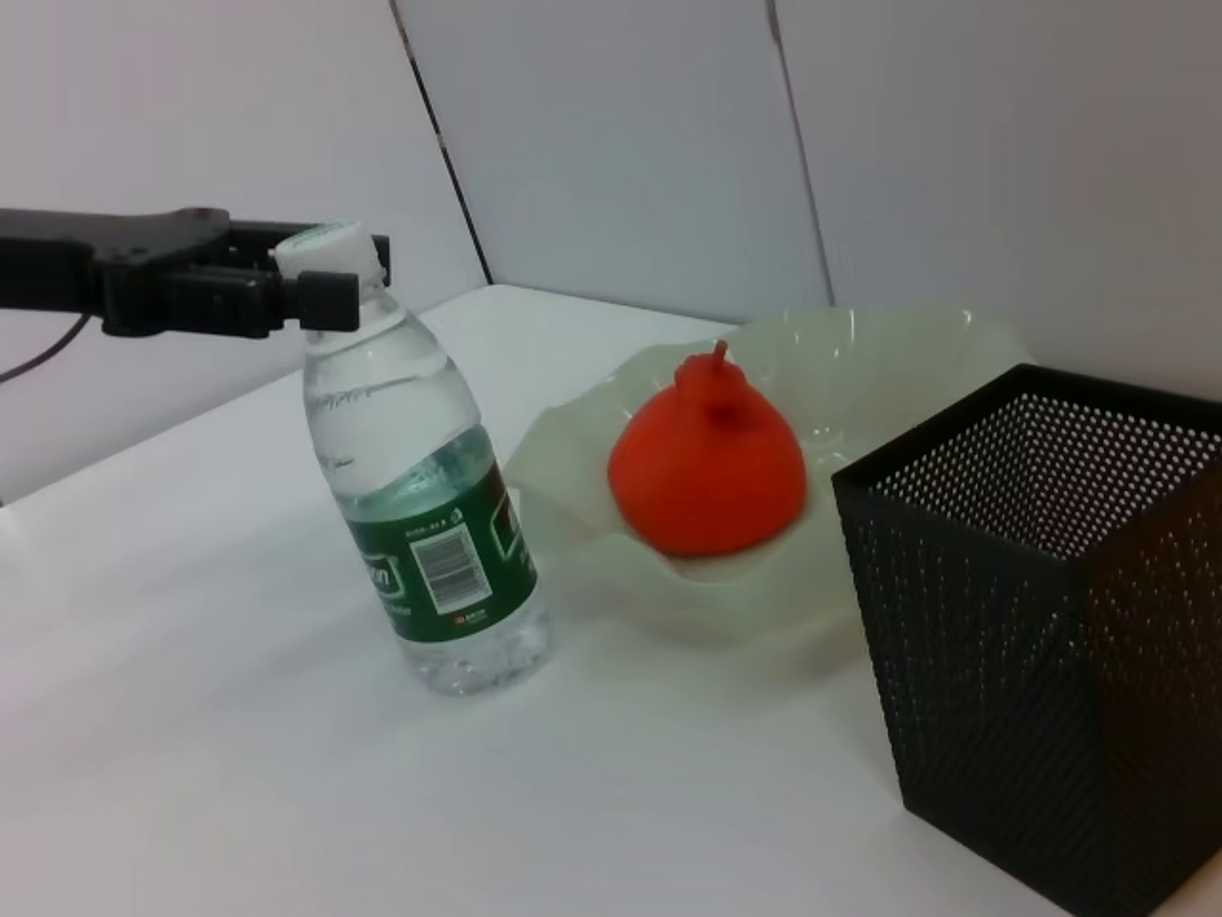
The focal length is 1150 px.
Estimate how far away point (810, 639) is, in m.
0.419
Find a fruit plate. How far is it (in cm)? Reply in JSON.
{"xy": [850, 377], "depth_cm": 53.7}
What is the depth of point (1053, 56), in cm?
47.1
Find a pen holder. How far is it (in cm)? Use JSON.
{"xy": [1033, 759], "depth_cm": 27.2}
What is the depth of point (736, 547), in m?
0.473
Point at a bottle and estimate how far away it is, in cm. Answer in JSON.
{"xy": [401, 440], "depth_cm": 40.1}
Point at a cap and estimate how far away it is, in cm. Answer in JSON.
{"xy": [333, 247], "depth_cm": 38.2}
